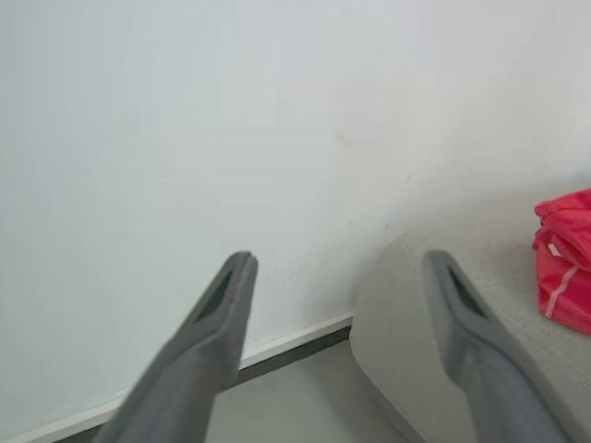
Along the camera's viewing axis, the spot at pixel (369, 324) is 613 millimeters out.
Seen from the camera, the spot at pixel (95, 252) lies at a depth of 502 millimeters.
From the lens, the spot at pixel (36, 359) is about 524 millimeters away.
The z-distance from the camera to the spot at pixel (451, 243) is 550 millimeters.
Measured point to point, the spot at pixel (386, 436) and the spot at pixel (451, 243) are 349 millimeters apart.
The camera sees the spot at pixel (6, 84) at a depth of 388 millimeters.
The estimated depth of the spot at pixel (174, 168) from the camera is 505 millimeters.
